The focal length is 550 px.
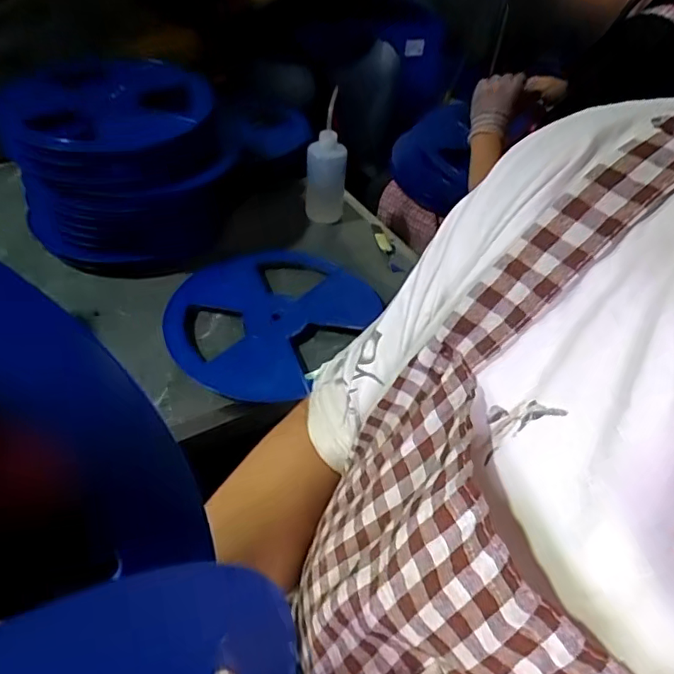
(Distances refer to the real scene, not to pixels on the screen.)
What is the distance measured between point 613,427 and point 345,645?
144mm

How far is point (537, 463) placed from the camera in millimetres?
197

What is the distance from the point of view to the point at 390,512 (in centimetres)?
23.4

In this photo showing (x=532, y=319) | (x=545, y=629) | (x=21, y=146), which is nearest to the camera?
(x=545, y=629)

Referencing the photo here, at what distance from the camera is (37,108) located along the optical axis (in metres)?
0.955

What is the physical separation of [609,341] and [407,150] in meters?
1.117

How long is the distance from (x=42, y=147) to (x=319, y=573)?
759mm

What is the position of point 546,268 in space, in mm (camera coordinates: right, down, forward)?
(80, -26, 210)

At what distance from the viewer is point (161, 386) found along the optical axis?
74.8 centimetres

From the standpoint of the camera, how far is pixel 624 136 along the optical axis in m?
0.212

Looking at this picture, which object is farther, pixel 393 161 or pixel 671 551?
pixel 393 161

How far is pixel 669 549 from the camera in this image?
0.161 meters

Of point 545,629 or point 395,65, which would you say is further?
point 395,65

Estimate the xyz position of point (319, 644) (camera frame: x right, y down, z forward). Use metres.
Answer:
(-0.008, 0.137, 0.246)

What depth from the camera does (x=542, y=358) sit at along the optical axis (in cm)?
20.7

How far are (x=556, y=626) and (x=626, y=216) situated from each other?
138mm

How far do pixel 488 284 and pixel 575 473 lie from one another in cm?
7.9

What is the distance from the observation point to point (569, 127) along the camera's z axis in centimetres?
24.3

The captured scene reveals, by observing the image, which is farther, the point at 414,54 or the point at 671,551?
the point at 414,54

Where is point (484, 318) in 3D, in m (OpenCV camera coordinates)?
(0.059, -0.008, 0.222)

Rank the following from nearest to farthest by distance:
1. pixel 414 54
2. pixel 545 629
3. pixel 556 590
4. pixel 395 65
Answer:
pixel 545 629 → pixel 556 590 → pixel 395 65 → pixel 414 54

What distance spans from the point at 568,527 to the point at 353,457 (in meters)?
0.133

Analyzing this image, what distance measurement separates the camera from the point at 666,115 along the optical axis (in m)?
0.206
